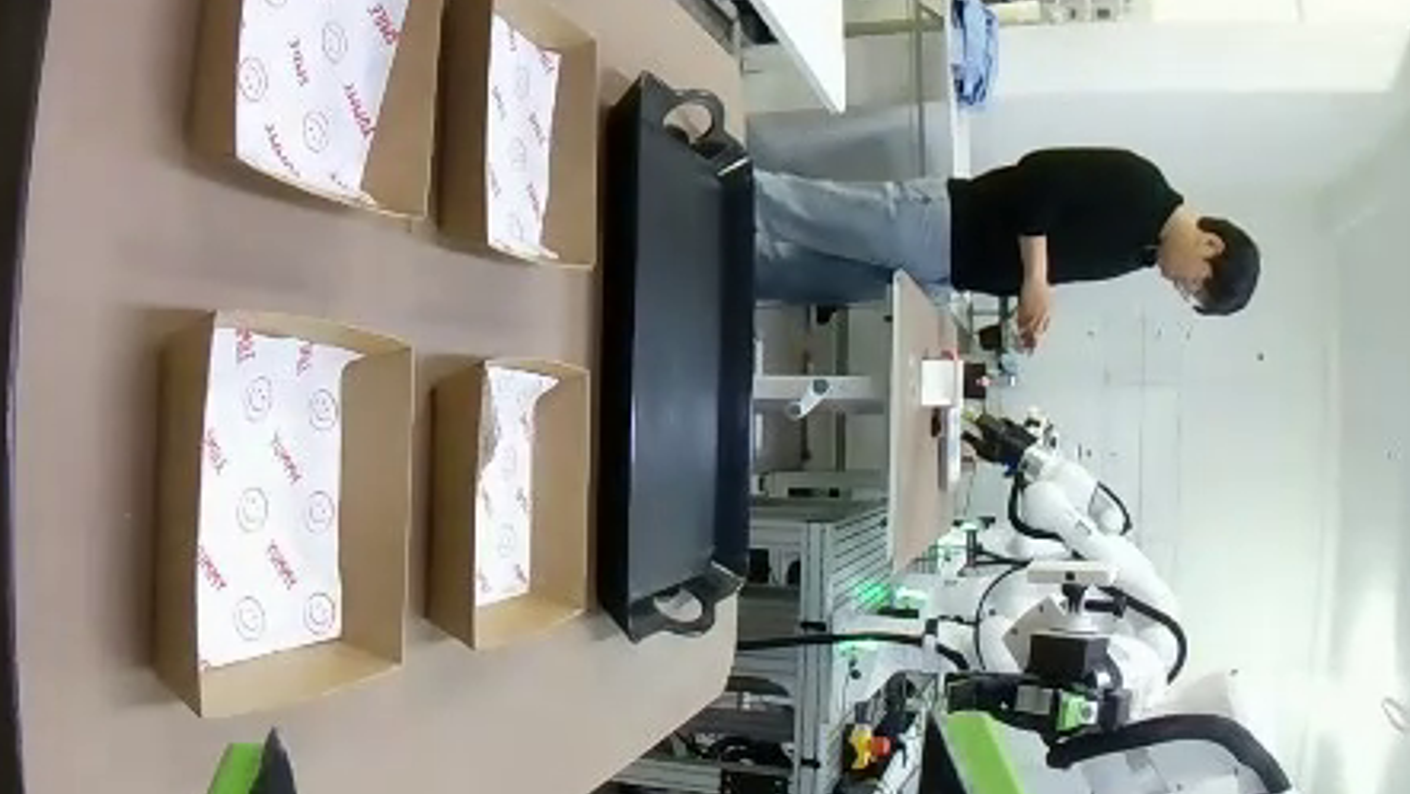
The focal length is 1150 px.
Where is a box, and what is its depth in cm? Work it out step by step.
Position in the image: (378, 384)
Edge pixels: (278, 705), (289, 316)
Size in the image = sqrt((289 - 278)^2 + (705 - 316)^2) = 389 px
Actual size: about 15.6 cm
Distance = focal length * actual size / size in the image = 1150 * 15.6 / 389 = 46.1 cm
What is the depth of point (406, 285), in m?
0.547
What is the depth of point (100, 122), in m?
0.365
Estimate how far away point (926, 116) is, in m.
3.654
